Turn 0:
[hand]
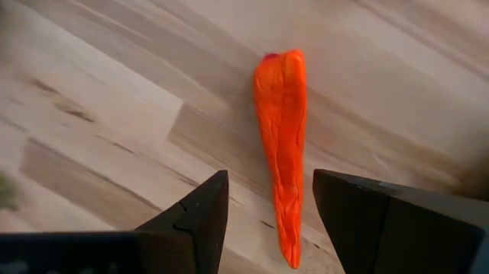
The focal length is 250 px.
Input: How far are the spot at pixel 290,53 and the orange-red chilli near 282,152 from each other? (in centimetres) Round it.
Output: 6
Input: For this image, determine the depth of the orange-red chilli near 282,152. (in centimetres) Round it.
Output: 15
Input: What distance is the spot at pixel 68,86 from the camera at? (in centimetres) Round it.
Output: 18
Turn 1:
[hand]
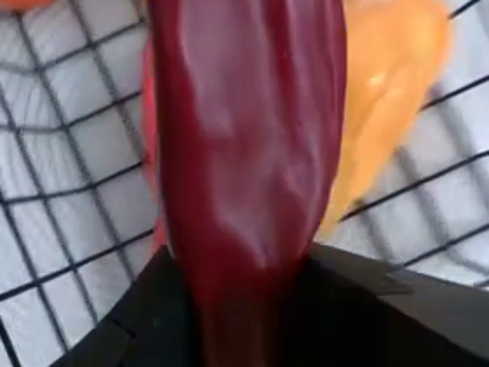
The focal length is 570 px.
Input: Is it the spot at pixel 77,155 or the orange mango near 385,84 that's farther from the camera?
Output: spot at pixel 77,155
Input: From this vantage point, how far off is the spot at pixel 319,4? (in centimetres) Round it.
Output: 8
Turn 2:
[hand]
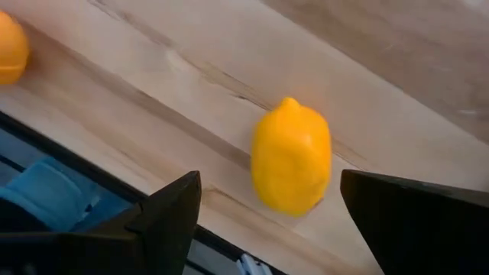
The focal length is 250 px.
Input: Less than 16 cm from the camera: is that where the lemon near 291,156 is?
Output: yes
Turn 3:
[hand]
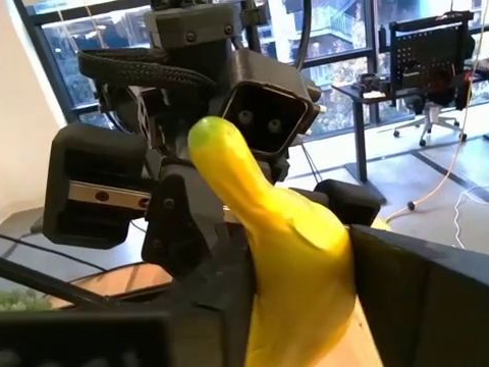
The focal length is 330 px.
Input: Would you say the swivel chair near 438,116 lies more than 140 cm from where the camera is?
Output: yes
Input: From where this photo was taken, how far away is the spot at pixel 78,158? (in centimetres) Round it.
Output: 17
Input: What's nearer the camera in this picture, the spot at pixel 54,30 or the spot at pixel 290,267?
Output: spot at pixel 290,267
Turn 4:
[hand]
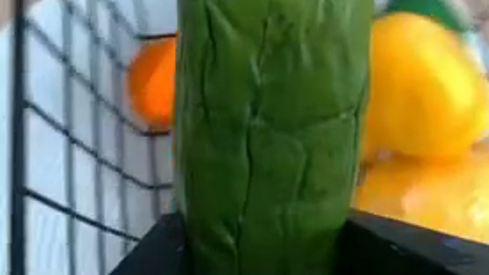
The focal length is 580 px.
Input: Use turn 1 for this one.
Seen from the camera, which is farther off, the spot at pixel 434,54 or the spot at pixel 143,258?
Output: spot at pixel 143,258
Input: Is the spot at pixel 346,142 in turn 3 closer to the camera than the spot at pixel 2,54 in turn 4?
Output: no
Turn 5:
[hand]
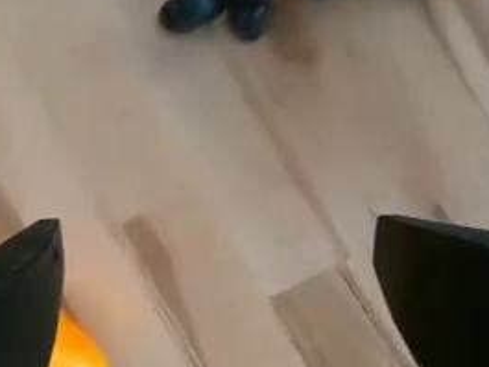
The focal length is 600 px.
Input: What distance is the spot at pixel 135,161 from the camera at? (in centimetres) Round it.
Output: 28
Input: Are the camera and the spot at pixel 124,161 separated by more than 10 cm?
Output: yes
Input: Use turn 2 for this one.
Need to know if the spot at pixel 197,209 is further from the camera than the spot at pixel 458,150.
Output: no
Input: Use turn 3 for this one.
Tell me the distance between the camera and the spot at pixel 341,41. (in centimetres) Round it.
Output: 340
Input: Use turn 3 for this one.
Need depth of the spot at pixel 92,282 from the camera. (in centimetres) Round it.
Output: 75
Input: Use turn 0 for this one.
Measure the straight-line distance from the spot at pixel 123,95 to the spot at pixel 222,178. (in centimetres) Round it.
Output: 12
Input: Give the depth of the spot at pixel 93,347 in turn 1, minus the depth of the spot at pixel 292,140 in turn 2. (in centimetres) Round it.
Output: -6
